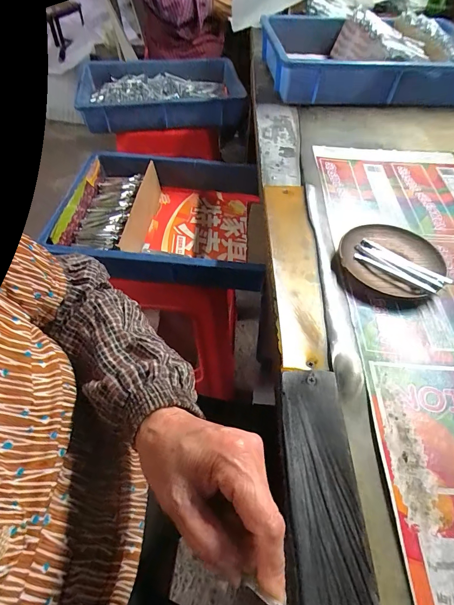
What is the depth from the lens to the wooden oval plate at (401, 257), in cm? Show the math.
Opposite edges: (339, 243), (452, 281)
Physical span across the line of sight ≈ 13.9 cm
Span in the image = √((452 − 339)² + (281 − 243)²) = 119 px
Focal length ≈ 340 px
Depth = focal length × physical span / span in the image = 340 × 13.9 / 119 = 39.7 cm
